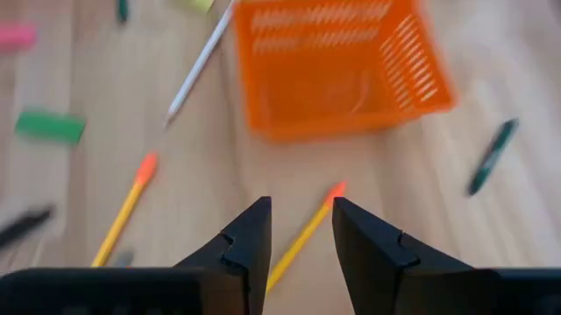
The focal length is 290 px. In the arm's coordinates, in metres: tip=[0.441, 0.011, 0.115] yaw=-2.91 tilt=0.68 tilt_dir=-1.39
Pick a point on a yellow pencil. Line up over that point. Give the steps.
Yellow pencil: at (307, 229)
Where the gripper would land: (286, 231)
Gap right in the picture ≈ 0.017 m
Gap up in the picture ≈ 0.001 m
Picture right, in the arm's axes = (cos(yaw), sin(yaw)) = (cos(-2.91), sin(-2.91)) = (-0.973, -0.230)
Picture up, in the arm's axes = (-sin(yaw), cos(yaw)) = (0.230, -0.973)
Move = gap right × picture right + gap up × picture up = 0.017 × (-0.973, -0.230) + 0.001 × (0.230, -0.973) = (-0.016, -0.005) m
Target = tip + move = (0.441, 0.011) + (-0.016, -0.005) = (0.425, 0.006) m
Distance to move = √((-0.016)² + (-0.005)²) = 0.017 m
Already lined up (within 0.02 m)? 0.017 < 0.02, so yes
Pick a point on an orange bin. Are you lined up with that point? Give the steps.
Orange bin: at (337, 65)
Where the gripper would land: (286, 231)
Gap right in the picture ≈ 0.051 m
Gap up in the picture ≈ 0.155 m
Picture right, in the arm's axes = (cos(yaw), sin(yaw)) = (cos(-2.91), sin(-2.91)) = (-0.973, -0.230)
Picture up, in the arm's axes = (-sin(yaw), cos(yaw)) = (0.230, -0.973)
Move = gap right × picture right + gap up × picture up = 0.051 × (-0.973, -0.230) + 0.155 × (0.230, -0.973) = (-0.014, -0.163) m
Target = tip + move = (0.441, 0.011) + (-0.014, -0.163) = (0.427, -0.152) m
Distance to move = √((-0.014)² + (-0.163)²) = 0.164 m
Lined up (within 0.02 m)? 0.164 ≥ 0.02, so no
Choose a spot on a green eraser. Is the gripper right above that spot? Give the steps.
Green eraser: at (49, 124)
Where the gripper would land: (286, 231)
Gap right in the picture ≈ -0.198 m
Gap up in the picture ≈ 0.085 m
Picture right, in the arm's axes = (cos(yaw), sin(yaw)) = (cos(-2.91), sin(-2.91)) = (-0.973, -0.230)
Picture up, in the arm's axes = (-sin(yaw), cos(yaw)) = (0.230, -0.973)
Move = gap right × picture right + gap up × picture up = -0.198 × (-0.973, -0.230) + 0.085 × (0.230, -0.973) = (0.212, -0.037) m
Target = tip + move = (0.441, 0.011) + (0.212, -0.037) = (0.653, -0.026) m
Distance to move = √(0.212² + (-0.037)²) = 0.215 m
Lined up (within 0.02 m)? 0.215 ≥ 0.02, so no
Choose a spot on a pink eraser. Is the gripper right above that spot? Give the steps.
Pink eraser: at (17, 36)
Where the gripper would land: (286, 231)
Gap right in the picture ≈ -0.243 m
Gap up in the picture ≈ 0.170 m
Picture right, in the arm's axes = (cos(yaw), sin(yaw)) = (cos(-2.91), sin(-2.91)) = (-0.973, -0.230)
Picture up, in the arm's axes = (-sin(yaw), cos(yaw)) = (0.230, -0.973)
Move = gap right × picture right + gap up × picture up = -0.243 × (-0.973, -0.230) + 0.170 × (0.230, -0.973) = (0.276, -0.110) m
Target = tip + move = (0.441, 0.011) + (0.276, -0.110) = (0.717, -0.099) m
Distance to move = √(0.276² + (-0.110)²) = 0.297 m
Lined up (within 0.02 m)? 0.297 ≥ 0.02, so no
